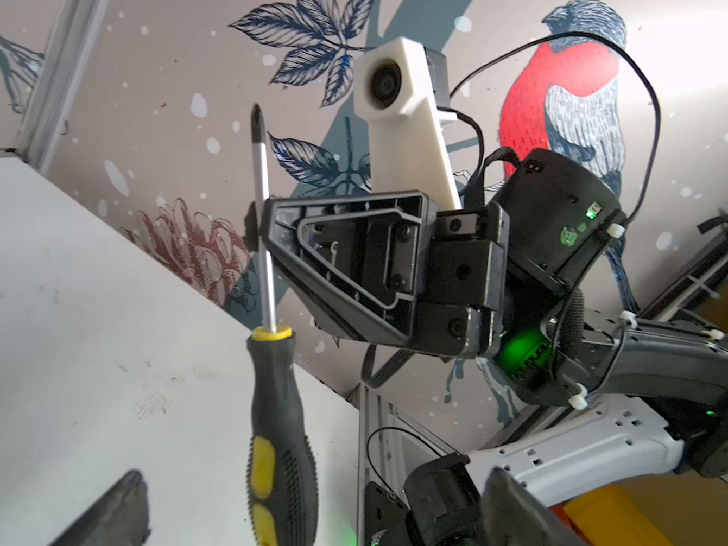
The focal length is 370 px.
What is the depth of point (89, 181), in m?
0.677
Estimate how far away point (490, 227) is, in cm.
16.0
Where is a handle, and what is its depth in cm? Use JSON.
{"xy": [280, 471], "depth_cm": 12.4}
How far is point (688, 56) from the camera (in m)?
0.484
